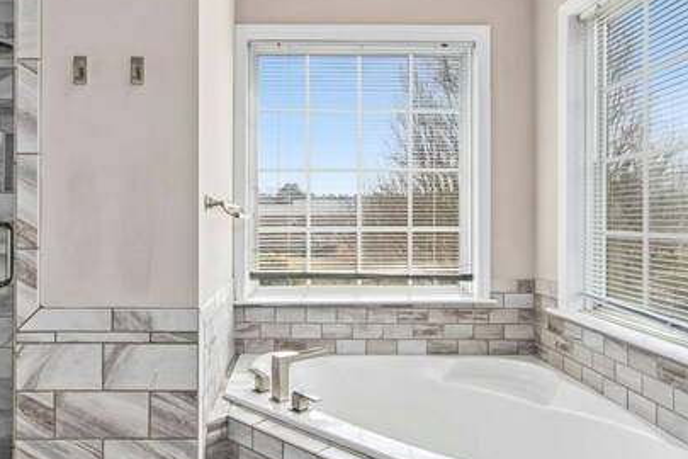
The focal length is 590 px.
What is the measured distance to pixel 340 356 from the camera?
2742 mm

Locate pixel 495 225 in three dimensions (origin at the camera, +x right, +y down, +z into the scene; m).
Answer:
(0.72, -0.02, 2.90)

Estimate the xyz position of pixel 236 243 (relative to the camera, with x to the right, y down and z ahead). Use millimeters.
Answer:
(-512, 68, 2793)

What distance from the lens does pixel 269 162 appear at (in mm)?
2896

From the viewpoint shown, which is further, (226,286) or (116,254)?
(226,286)

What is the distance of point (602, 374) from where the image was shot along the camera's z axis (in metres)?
2.29

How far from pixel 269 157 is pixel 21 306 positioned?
1418 mm

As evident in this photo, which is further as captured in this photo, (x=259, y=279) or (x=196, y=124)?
(x=259, y=279)

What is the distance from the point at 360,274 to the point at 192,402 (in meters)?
1.27

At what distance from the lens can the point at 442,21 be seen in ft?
9.35

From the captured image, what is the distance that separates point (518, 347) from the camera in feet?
9.47

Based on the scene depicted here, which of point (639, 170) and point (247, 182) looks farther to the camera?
point (247, 182)

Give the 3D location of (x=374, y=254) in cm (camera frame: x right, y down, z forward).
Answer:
(15, 12, 294)

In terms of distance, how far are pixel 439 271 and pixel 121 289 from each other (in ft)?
5.38

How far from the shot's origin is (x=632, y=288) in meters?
2.25

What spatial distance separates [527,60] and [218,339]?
6.36ft

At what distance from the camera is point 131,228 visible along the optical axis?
1796 millimetres

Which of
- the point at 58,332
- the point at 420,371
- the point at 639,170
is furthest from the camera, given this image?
the point at 420,371

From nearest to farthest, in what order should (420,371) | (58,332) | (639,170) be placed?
(58,332), (639,170), (420,371)

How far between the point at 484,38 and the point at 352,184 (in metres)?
0.94

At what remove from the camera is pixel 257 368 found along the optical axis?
235cm

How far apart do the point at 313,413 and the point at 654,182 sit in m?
1.41

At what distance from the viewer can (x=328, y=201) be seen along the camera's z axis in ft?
9.59
